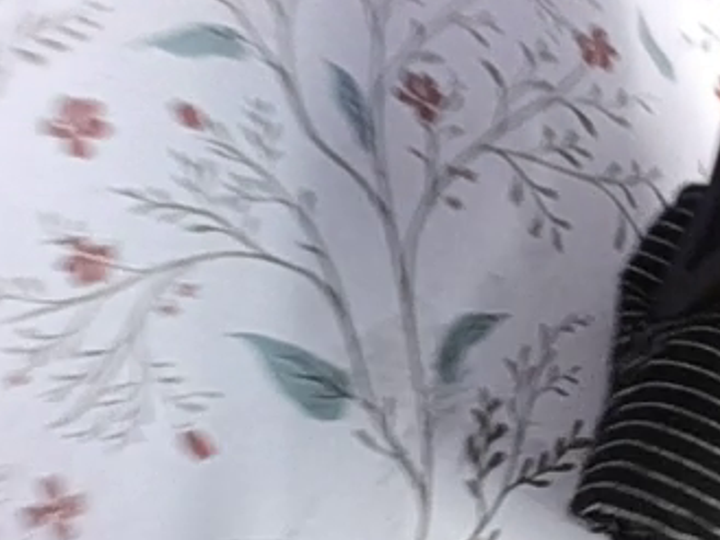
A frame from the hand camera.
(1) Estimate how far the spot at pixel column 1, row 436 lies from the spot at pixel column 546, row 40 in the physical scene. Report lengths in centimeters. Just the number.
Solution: 19.8
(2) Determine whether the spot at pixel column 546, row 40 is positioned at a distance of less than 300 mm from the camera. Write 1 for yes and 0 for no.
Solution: 1
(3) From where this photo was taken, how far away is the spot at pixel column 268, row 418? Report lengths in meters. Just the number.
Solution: 0.171
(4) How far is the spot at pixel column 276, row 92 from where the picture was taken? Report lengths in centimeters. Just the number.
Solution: 19.7
